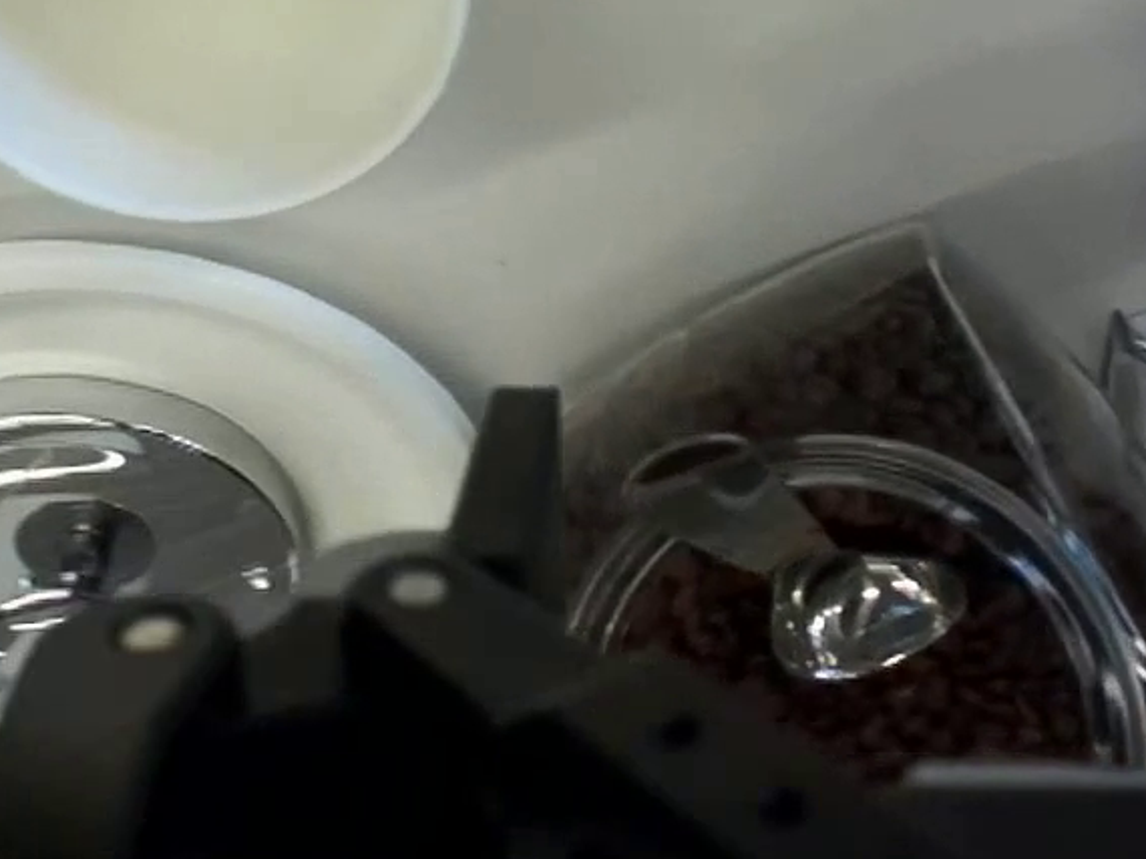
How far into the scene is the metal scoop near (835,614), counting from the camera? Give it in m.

0.322m

